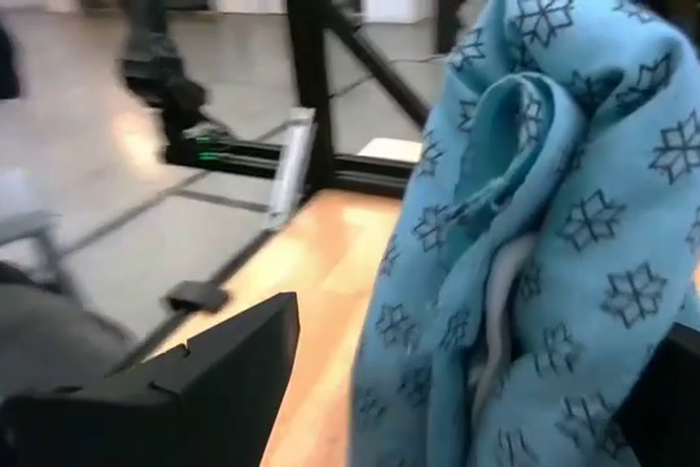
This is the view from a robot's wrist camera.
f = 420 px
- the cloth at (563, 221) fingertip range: 4.6 cm
